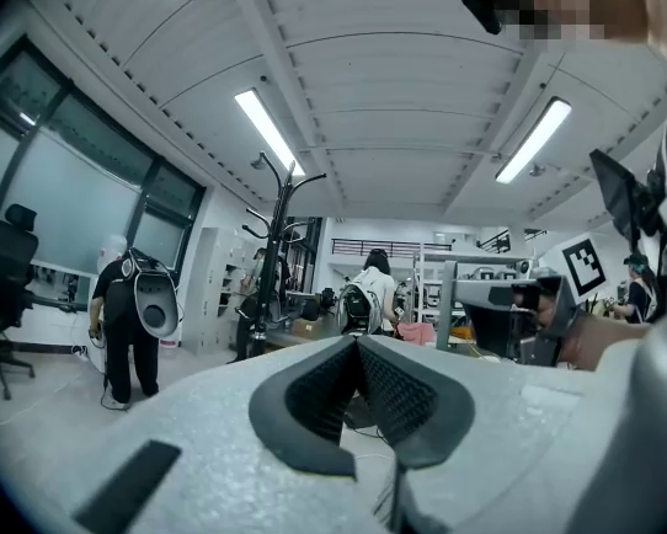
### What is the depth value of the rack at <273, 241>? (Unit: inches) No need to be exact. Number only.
29

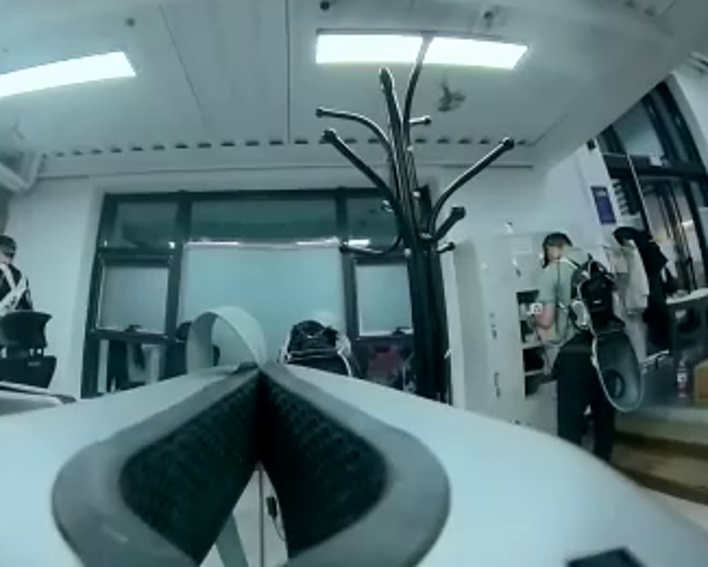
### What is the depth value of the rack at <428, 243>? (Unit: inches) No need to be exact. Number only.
23

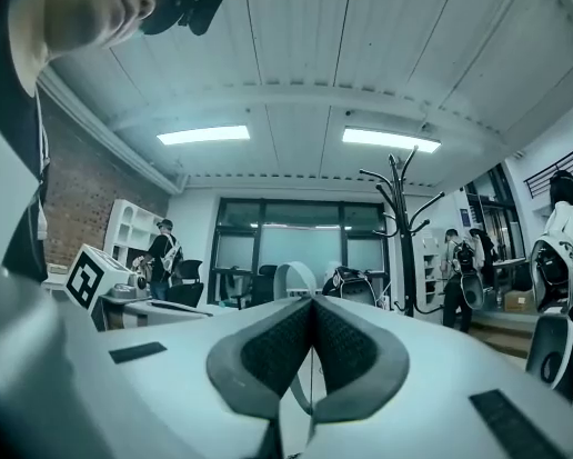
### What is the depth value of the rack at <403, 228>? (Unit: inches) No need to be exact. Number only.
23

